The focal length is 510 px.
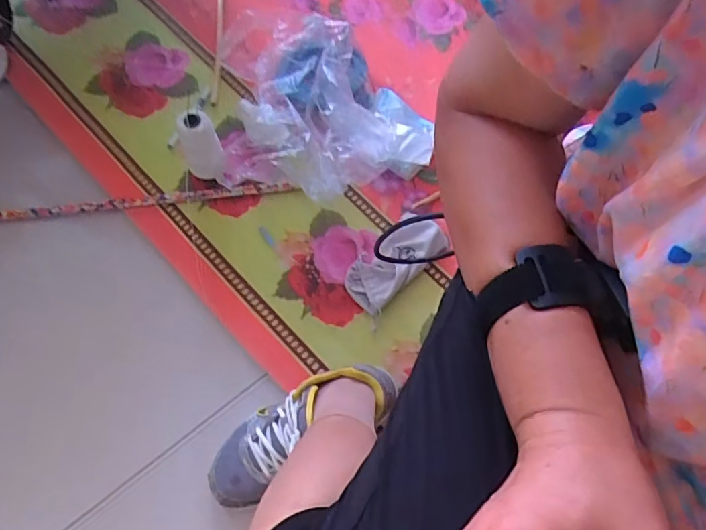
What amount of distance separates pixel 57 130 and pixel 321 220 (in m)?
0.442

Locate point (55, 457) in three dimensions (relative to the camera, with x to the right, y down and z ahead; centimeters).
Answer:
(-36.2, 23.5, 62.2)

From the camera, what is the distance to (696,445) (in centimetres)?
24.1

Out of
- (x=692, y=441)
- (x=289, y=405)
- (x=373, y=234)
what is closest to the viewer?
(x=692, y=441)

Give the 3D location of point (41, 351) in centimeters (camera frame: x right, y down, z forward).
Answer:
(-39.1, 10.9, 64.6)

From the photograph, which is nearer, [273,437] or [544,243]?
[544,243]

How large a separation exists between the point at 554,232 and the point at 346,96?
47.4 centimetres

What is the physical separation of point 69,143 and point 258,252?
0.352 m

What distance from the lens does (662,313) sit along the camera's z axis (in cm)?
22.9

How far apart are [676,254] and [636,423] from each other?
0.113 m

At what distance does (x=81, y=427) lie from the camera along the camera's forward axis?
0.631 meters

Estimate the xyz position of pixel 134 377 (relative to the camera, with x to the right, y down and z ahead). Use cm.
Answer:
(-27.5, 14.2, 64.2)

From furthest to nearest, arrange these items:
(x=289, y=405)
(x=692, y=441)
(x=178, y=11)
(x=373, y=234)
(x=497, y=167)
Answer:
(x=178, y=11) → (x=373, y=234) → (x=289, y=405) → (x=497, y=167) → (x=692, y=441)

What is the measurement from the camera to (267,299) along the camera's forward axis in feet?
2.366

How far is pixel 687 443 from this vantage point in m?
0.242

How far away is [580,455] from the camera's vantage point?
0.687ft

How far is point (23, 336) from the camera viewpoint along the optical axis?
651 millimetres

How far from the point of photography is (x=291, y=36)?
2.690 ft

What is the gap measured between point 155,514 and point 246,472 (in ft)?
0.417

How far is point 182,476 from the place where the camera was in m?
0.628

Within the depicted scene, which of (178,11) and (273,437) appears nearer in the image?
(273,437)

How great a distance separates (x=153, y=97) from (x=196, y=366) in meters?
0.445
